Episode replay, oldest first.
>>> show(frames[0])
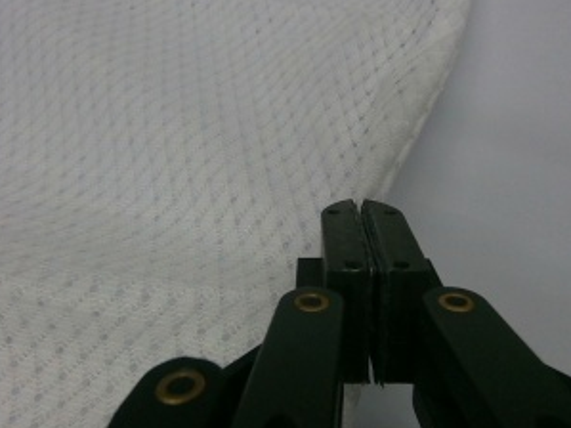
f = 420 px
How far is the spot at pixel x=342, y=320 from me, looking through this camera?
6.6 cm.
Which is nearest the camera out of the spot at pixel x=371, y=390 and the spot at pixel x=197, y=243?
The spot at pixel x=371, y=390.
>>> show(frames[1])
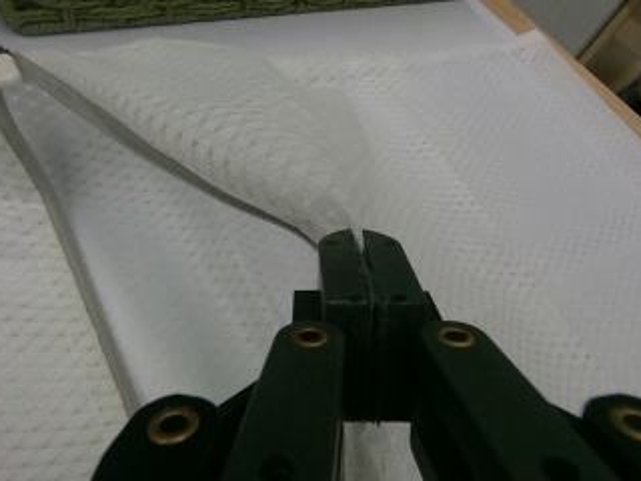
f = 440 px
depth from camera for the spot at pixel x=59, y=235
18.5 cm.
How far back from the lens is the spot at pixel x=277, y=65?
28.4 cm.
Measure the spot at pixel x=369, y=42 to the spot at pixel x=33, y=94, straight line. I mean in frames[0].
13.4 cm.
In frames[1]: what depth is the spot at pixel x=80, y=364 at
16.1 cm.
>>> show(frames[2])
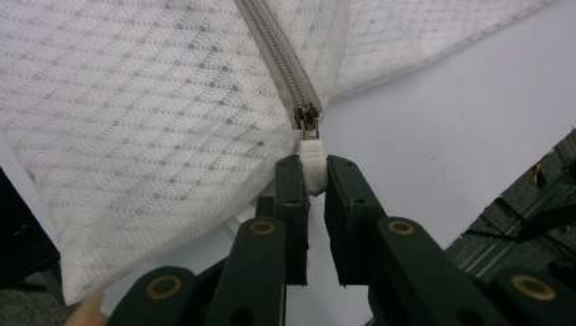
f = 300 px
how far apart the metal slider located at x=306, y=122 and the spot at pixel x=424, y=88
8.0 cm.
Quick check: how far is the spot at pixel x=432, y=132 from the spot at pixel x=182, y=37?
12.1 cm.
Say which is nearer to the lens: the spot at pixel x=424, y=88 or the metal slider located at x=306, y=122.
The metal slider located at x=306, y=122.
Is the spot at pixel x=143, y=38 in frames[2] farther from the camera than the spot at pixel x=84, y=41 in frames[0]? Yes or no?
No.
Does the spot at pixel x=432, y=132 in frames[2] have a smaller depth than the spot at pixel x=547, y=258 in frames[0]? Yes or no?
No.
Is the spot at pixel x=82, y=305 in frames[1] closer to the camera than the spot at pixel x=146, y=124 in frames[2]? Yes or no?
No.
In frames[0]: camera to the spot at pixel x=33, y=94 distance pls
16.8 cm.
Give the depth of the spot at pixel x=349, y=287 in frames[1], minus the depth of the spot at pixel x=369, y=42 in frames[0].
-8.2 cm.
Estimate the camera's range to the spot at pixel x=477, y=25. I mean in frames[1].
39.0 cm.
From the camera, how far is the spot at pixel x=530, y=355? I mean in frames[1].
21.4 cm.
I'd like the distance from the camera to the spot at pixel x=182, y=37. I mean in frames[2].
11.3 cm.
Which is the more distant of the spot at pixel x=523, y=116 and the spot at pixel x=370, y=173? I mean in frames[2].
The spot at pixel x=523, y=116.
